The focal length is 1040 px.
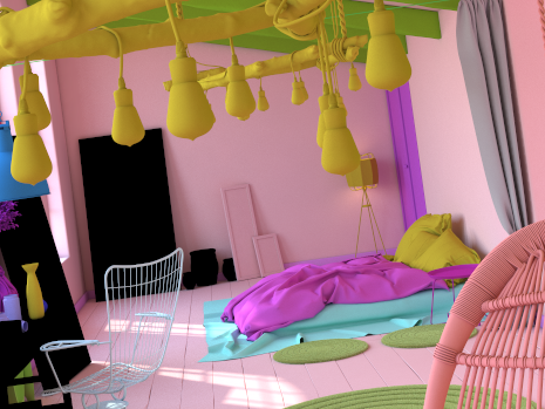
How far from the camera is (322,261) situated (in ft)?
47.6

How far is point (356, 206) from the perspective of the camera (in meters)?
14.5

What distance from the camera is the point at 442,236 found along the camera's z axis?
34.9 feet

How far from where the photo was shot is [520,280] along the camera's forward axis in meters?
2.26

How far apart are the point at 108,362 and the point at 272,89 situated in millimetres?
5745

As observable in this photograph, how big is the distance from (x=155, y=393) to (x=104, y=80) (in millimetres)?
6894

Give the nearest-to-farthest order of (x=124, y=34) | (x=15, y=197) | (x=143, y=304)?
(x=124, y=34) < (x=15, y=197) < (x=143, y=304)

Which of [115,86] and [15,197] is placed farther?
[115,86]

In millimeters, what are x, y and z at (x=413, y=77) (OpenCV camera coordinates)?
(1692, -1526, 12489)

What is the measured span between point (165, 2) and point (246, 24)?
1.19 meters

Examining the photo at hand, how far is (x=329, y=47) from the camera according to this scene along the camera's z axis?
7.63 m

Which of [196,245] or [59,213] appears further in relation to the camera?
[196,245]

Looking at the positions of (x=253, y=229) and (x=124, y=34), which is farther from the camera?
(x=253, y=229)

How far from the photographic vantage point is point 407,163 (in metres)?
13.6

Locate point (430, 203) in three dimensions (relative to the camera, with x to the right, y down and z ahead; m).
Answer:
(1.90, -0.02, 12.58)

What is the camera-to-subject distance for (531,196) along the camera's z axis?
8.54 meters

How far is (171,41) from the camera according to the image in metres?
3.26

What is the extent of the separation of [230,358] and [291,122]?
5.83 metres

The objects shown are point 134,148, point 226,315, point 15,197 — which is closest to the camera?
point 15,197

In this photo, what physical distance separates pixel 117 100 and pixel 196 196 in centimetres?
1122

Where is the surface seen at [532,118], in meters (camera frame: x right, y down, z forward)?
(2.11, -0.70, 8.49)

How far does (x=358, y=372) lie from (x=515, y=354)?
600 cm

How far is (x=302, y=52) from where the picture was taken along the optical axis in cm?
771
